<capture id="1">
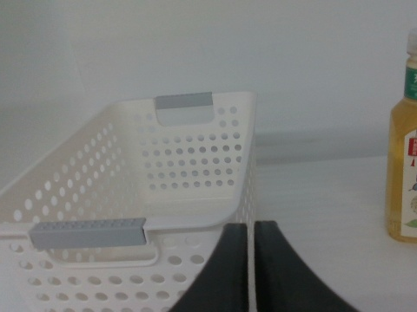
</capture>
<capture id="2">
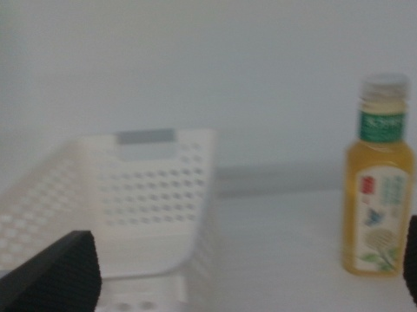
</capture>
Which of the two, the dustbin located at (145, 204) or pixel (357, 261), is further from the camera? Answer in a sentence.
Comparing the dustbin located at (145, 204) with pixel (357, 261), the object at greater depth is the dustbin located at (145, 204).

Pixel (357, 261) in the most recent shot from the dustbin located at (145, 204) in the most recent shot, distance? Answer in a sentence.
Measured point to point, pixel (357, 261) in the most recent shot and the dustbin located at (145, 204) in the most recent shot are 0.263 m apart.

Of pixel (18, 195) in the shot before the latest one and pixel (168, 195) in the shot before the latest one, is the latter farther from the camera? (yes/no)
Yes

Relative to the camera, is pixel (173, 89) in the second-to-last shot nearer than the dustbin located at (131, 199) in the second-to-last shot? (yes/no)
No

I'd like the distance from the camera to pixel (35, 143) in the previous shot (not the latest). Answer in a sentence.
Seen from the camera, pixel (35, 143) in the previous shot (not the latest) lies at a depth of 0.670 m.

